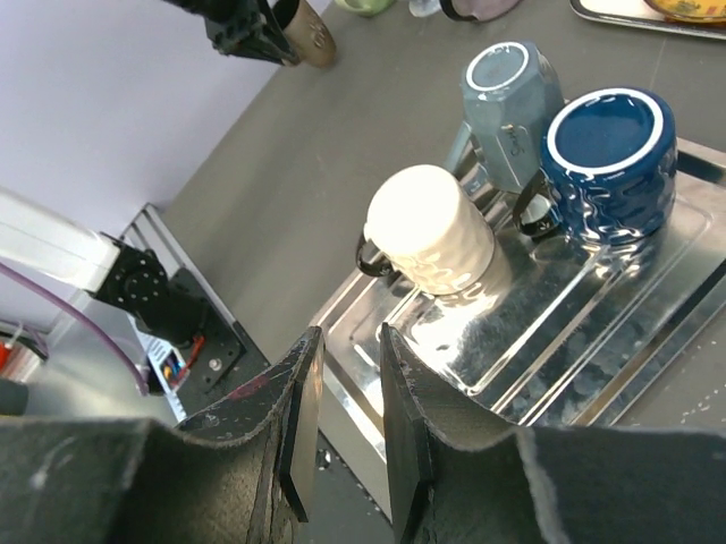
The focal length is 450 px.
Q1. To slide the dark blue mug at pixel (606, 176) away from the cream mug at pixel (429, 231), which way do I push it, right or left, from the camera's view?
A1. Right

Q2. Assuming the lens faces south, is the cream mug at pixel (429, 231) west or east of the dark blue mug at pixel (606, 176)?
A2. East

